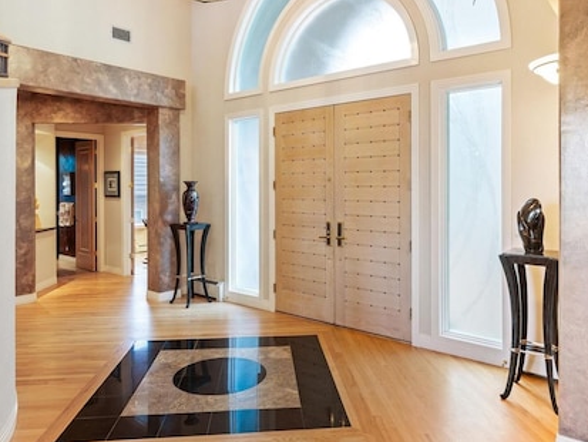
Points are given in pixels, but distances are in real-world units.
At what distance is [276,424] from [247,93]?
3892mm

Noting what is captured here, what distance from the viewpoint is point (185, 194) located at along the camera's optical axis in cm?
578

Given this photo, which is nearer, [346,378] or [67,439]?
[67,439]

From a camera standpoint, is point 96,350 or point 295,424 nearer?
point 295,424

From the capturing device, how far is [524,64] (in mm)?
3412

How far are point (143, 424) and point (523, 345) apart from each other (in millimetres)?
2624

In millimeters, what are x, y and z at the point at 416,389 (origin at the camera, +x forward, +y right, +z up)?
(3394, 898, -1220)

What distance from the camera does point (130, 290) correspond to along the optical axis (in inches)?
265

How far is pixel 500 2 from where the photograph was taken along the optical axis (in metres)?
3.49

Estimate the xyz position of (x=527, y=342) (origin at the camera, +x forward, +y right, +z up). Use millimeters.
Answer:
(3316, 1695, -870)

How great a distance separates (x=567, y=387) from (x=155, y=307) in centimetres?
462

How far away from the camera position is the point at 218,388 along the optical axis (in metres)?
3.50

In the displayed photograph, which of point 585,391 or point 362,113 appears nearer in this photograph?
point 585,391

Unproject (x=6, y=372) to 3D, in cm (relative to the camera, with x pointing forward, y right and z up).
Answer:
(273, -167, -87)

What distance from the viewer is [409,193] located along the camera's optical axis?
13.8 ft

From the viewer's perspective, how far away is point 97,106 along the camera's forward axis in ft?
20.8

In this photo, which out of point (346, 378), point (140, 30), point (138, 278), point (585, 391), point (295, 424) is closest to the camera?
point (585, 391)

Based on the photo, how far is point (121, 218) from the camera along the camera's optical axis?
25.4ft

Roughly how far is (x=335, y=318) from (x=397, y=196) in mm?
1543

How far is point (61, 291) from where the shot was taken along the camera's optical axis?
6.62 meters

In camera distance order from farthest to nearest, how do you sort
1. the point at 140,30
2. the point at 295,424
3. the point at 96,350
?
1. the point at 140,30
2. the point at 96,350
3. the point at 295,424

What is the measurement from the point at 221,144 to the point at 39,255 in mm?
3216

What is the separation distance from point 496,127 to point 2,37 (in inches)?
141
